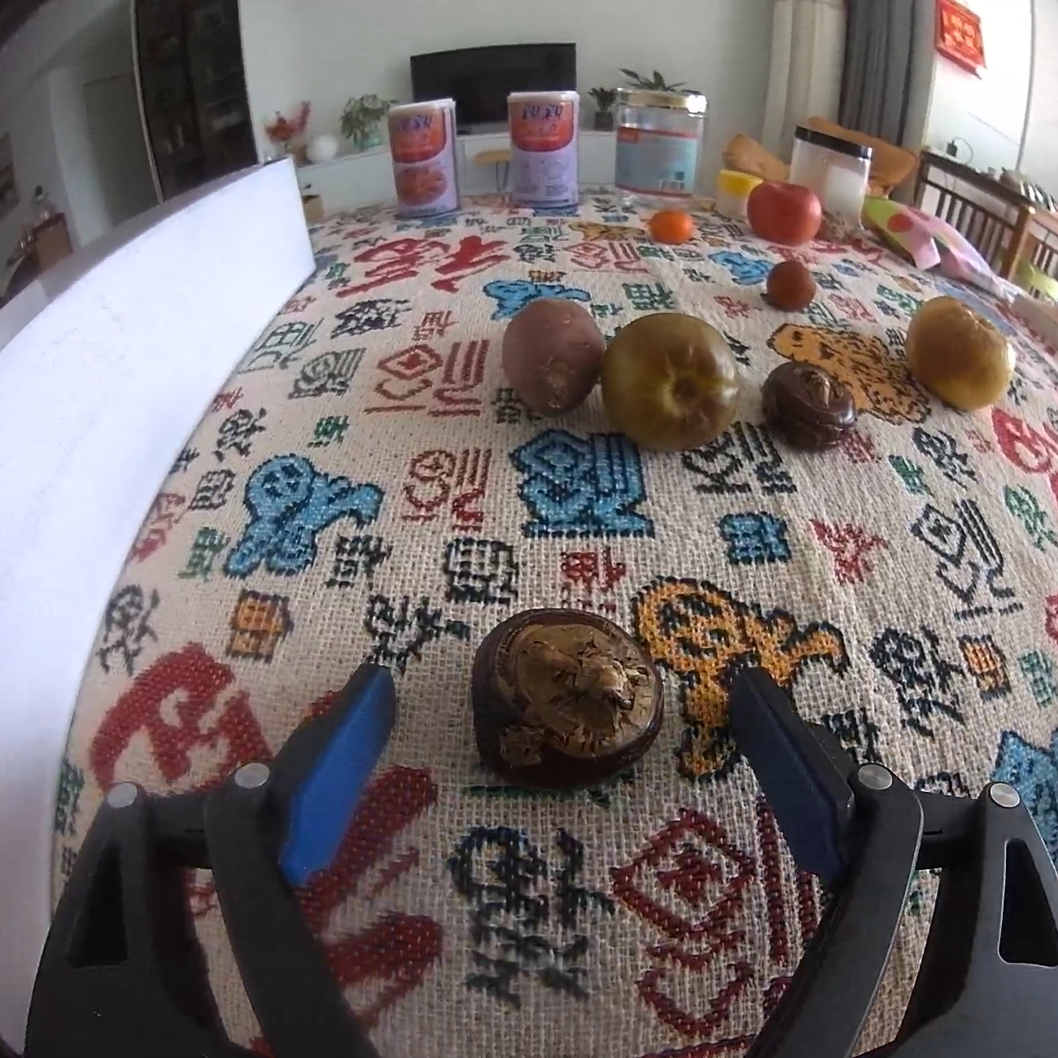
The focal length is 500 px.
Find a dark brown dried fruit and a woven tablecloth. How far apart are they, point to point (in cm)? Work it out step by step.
Dark brown dried fruit: at (567, 706), depth ≈ 9.4 cm
Woven tablecloth: at (730, 522), depth ≈ 15.6 cm
Gap across the image ≈ 6.6 cm
Depth gap = 15.6 - 9.4 = 6.2 cm
Total distance = sqrt(gap across the image^2 + depth gap^2) = sqrt(6.6^2 + 6.2^2) = 9.1 cm
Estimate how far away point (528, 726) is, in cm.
9.5
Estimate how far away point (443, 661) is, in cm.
12.7
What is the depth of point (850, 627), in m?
0.129
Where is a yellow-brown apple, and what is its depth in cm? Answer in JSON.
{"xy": [959, 351], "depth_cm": 18.0}
